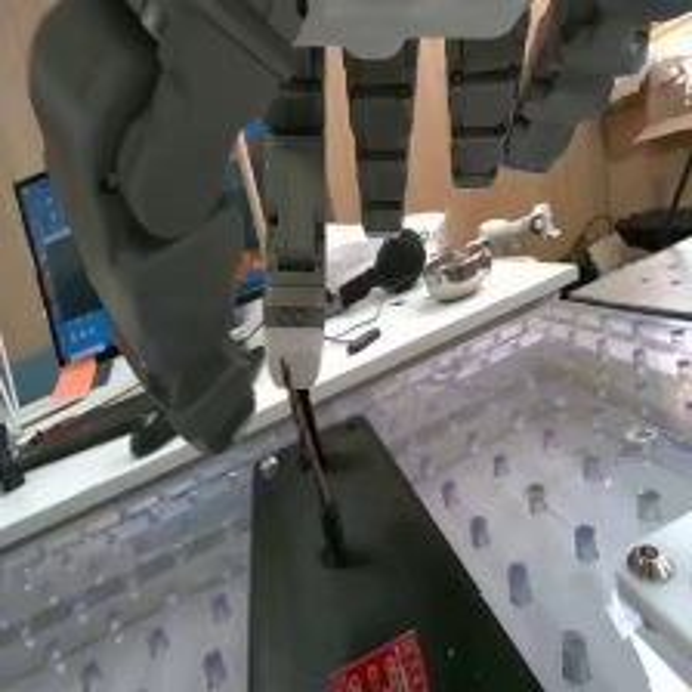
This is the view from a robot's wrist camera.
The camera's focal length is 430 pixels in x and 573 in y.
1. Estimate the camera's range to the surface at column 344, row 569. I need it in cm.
14.8 centimeters
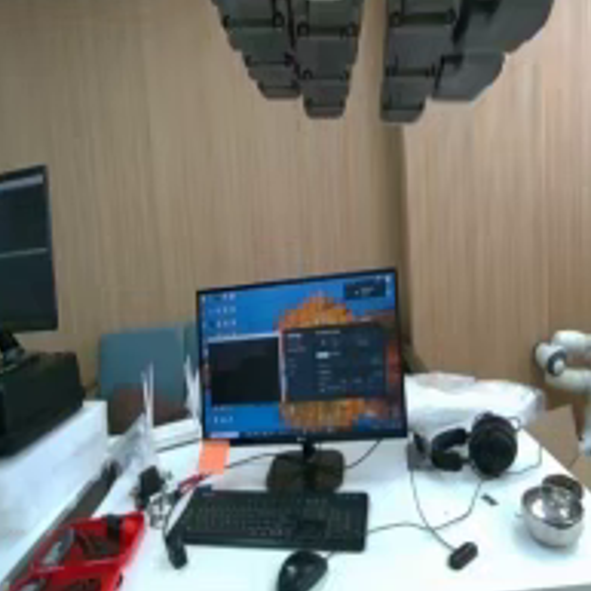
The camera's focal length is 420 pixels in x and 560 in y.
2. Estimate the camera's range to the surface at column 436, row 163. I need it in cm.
242.9 centimeters
